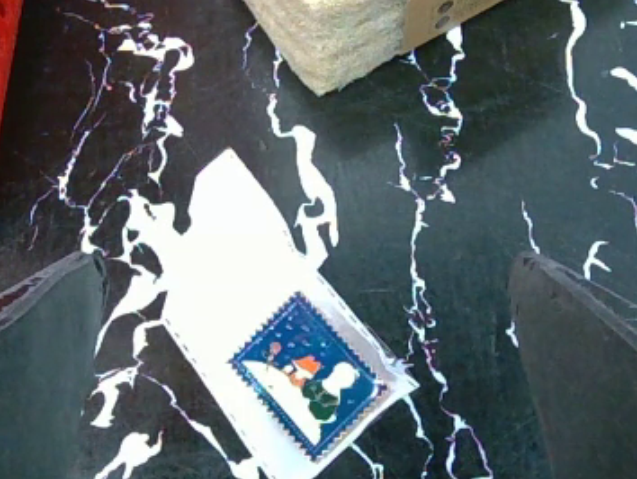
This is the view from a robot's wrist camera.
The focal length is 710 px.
I need the width of the small white packet seen at (296, 370). I need it in centimetres.

4.5 cm

Measure longest side of the small white packet seen at (296, 370). I need it in centimetres.

8.0 cm

From the camera, how far is the small white packet seen at (296, 370) in centimetres?

19.8 cm

